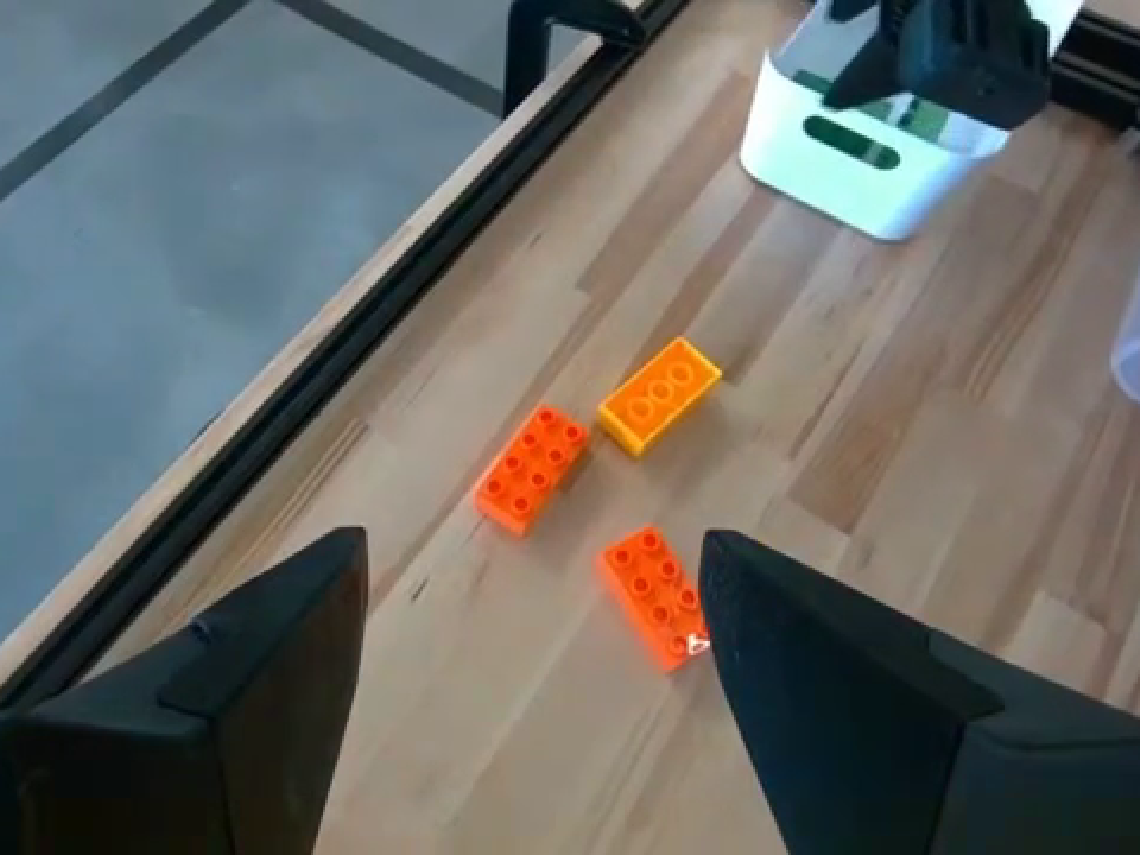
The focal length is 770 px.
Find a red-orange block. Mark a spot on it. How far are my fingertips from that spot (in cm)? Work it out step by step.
Where the fingertips would meet: at (549, 569), depth ≈ 11.0 cm
Red-orange block: at (649, 585), depth ≈ 36.9 cm
Ahead = object depth - fingertip depth = 36.9 - 11.0 = 25.9 cm
Right of the fingertips ≈ 7.2 cm
Down from the fingertips ≈ 5.3 cm
Distance = √(ahead² + right² + down²) = √(25.9² + 7.2² + 5.3²) = 27.4 cm
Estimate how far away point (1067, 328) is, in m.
0.45
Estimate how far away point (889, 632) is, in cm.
7.5
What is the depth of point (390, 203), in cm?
158.3
